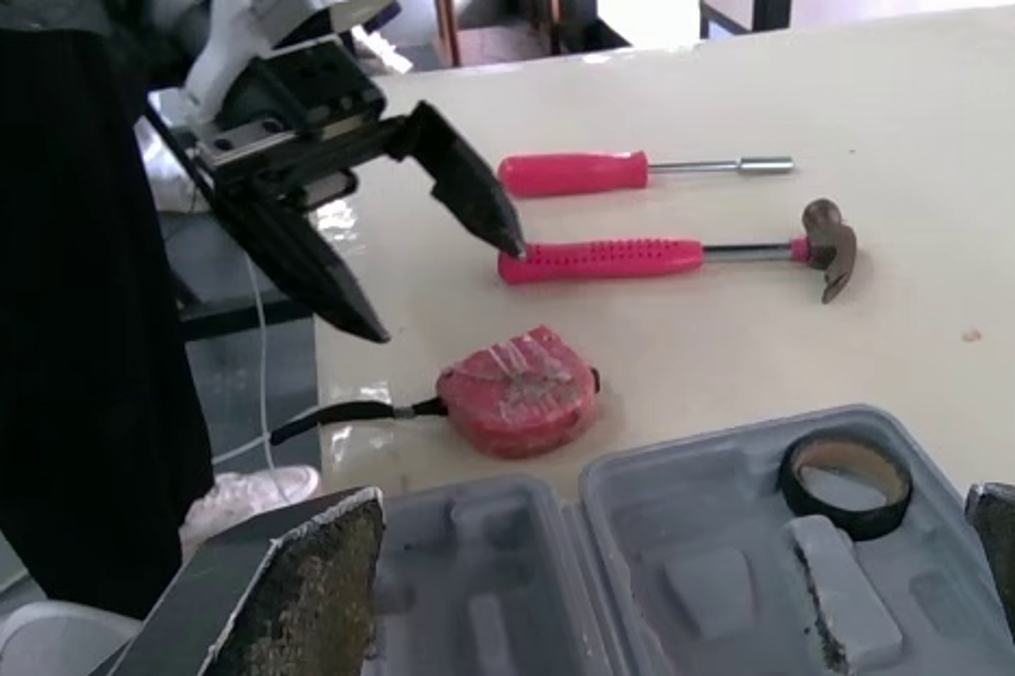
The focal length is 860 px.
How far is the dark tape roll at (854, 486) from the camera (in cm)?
28.4
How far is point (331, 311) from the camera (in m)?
0.302
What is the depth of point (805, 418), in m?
0.303
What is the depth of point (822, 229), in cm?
42.3
